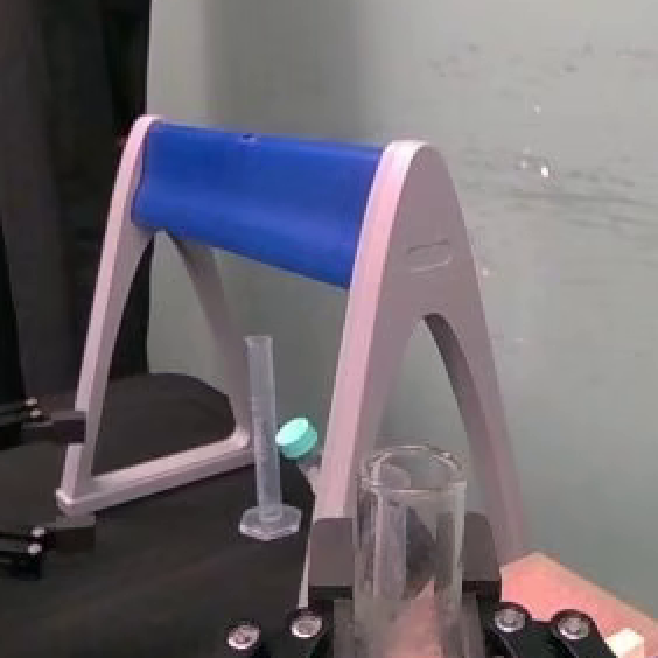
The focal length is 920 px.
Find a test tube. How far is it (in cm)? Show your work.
Location: (271, 521)
Endpoints: (270, 344), (270, 540)
Size in the image = 540 - 344 = 196 px
True size: about 13.1 cm
Depth = focal length * true size / size in the image = 920 * 13.1 / 196 = 61.5 cm
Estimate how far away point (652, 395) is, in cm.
78.9
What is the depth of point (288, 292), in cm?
122.9
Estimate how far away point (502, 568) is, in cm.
46.9
